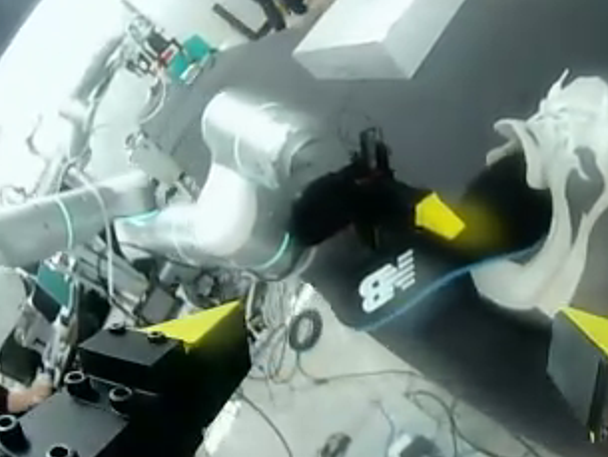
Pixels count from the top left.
The shoe at pixel (x=569, y=178) sits 0.323 m from the camera.
Looking through the camera, the spot at pixel (x=325, y=286) is about 0.641 m away.
Seen from the camera, the spot at pixel (x=160, y=272) lies at a depth of 2.607 m.
Straight-line distance, the spot at pixel (x=363, y=414) to the shoe at pixel (x=569, y=178): 1.285 m.
